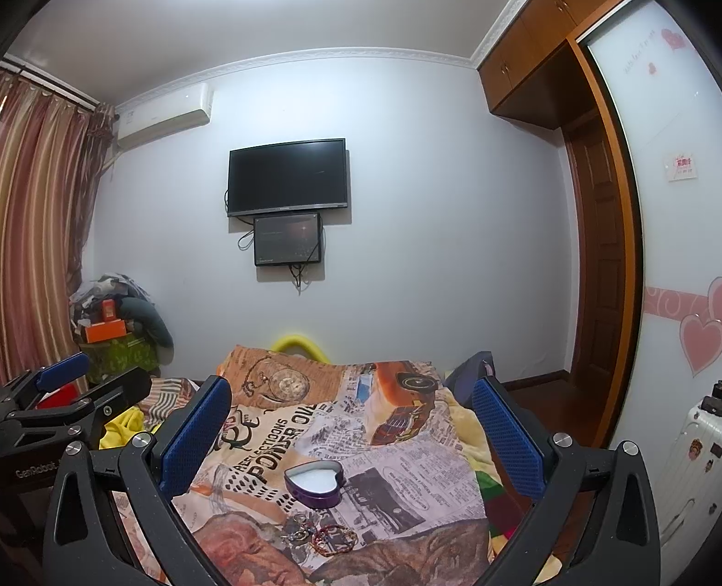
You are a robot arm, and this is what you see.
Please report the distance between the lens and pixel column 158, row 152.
Somewhere near 151.3 centimetres.

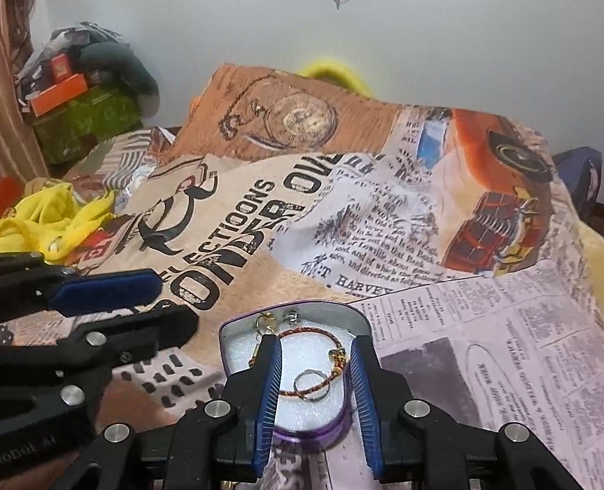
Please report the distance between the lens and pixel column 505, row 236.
Somewhere near 32.2 centimetres.

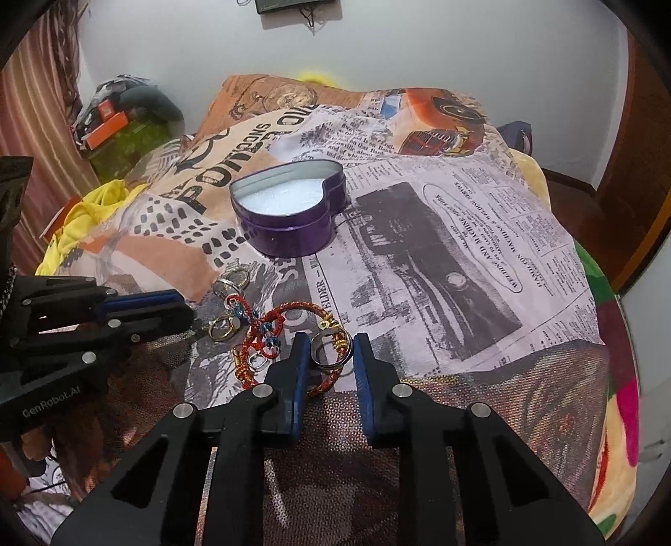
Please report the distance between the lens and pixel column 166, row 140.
Somewhere near 135.2 centimetres.

